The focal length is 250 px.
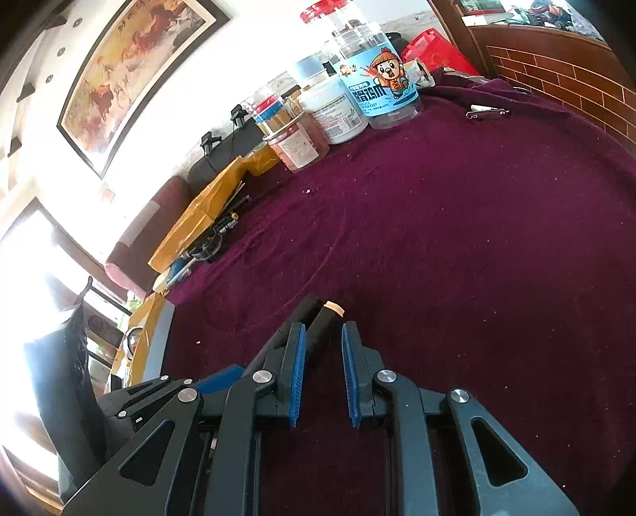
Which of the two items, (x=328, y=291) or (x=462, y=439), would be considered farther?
(x=328, y=291)

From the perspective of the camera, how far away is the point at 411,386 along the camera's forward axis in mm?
71

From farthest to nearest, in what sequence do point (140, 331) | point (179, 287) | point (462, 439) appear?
point (179, 287) > point (140, 331) > point (462, 439)

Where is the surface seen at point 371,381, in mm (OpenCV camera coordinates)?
(18, 39, 77)

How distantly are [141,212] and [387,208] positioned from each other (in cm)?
171.3

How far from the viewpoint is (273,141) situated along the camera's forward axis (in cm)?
34.9

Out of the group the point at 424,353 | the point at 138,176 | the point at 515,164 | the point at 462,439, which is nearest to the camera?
the point at 462,439

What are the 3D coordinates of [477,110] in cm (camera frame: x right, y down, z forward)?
(20.2, -20.3, 21.4)

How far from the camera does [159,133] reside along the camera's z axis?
1389mm

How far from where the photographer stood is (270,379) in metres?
0.08

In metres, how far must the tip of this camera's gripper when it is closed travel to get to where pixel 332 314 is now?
0.03

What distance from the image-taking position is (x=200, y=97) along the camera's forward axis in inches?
49.13

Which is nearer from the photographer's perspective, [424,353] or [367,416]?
[367,416]

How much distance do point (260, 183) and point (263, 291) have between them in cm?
32.2

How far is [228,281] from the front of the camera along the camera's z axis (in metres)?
0.30

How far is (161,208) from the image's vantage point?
1.42 m

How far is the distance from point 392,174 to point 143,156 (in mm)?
2183

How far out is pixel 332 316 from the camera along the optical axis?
162 millimetres

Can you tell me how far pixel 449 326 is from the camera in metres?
0.12

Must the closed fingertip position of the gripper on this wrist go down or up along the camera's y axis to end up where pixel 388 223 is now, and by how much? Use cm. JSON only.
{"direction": "up", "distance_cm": 7.4}

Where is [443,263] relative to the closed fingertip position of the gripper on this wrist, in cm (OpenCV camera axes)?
(8.1, -4.0, 1.9)

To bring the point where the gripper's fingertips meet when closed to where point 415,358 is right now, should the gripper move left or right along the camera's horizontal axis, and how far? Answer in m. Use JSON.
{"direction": "right", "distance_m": 0.053}

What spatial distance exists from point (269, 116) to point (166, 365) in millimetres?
392

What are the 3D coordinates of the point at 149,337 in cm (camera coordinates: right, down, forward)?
(-24.2, 9.8, 27.6)

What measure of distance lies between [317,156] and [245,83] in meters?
1.43

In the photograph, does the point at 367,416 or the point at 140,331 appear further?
the point at 140,331

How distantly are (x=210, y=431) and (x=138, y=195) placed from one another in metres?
2.50
